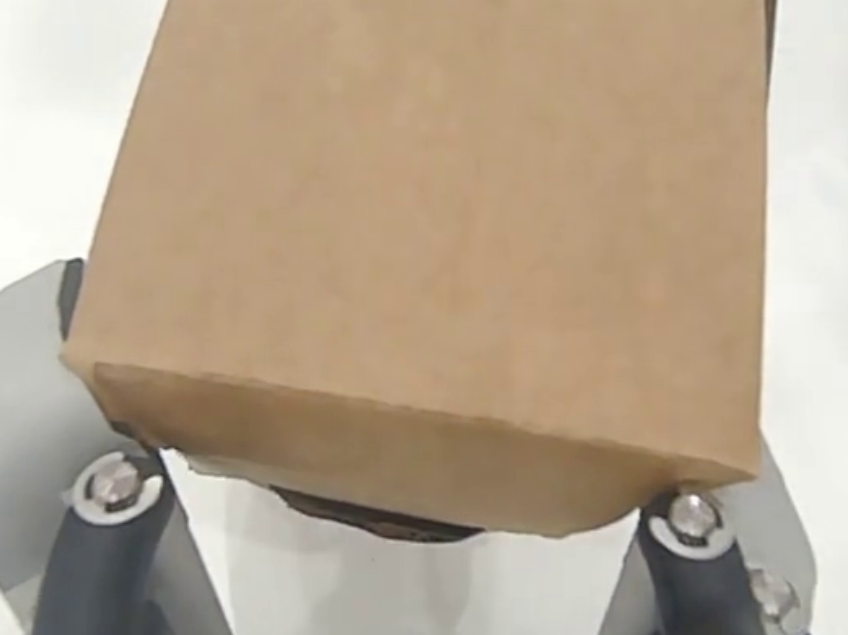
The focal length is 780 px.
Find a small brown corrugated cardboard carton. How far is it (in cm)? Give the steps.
Position in the image: (427, 241)
Edge pixels: (124, 139), (762, 243)
Size in the image = sqrt((762 - 124)^2 + (243 - 139)^2) = 646 px
True size: about 8.1 cm
Distance = focal length * true size / size in the image = 780 * 8.1 / 646 = 9.8 cm
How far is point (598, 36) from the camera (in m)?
0.106
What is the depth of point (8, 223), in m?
0.227
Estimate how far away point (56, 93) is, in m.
0.245
